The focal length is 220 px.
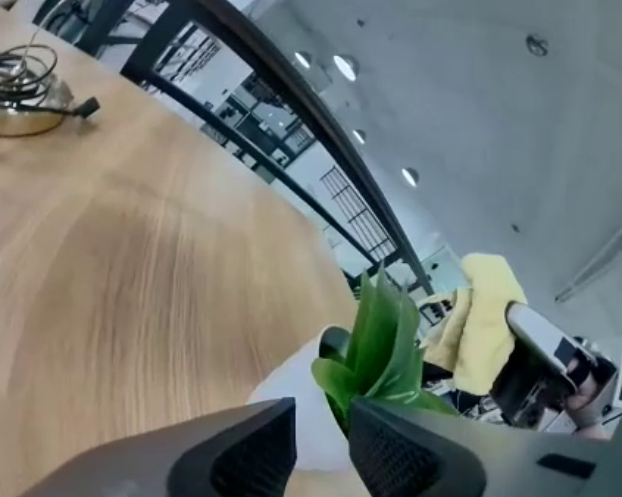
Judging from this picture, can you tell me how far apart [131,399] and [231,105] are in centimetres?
812.0

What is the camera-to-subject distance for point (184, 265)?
21.4cm

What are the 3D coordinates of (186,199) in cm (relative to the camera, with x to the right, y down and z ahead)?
(-17.1, -7.2, 28.8)

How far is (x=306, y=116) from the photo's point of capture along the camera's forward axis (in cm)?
61.3

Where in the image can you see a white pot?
(293, 383)

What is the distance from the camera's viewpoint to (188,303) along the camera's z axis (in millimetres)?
188

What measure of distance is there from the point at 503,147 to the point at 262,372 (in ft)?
15.078

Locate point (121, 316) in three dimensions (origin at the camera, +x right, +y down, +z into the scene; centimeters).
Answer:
(-14.0, 4.4, 12.9)

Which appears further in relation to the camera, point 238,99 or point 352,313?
point 238,99

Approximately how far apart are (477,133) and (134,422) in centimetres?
490.7

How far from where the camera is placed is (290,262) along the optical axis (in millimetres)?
428

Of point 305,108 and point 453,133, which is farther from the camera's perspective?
point 453,133

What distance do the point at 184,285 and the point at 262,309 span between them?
4.08 inches

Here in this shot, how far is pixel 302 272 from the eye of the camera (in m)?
0.443

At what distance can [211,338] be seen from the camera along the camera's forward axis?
18.1 cm

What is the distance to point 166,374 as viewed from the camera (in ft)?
0.419

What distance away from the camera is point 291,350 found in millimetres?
258

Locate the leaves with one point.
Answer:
(380, 349)

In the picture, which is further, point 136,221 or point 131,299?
point 136,221
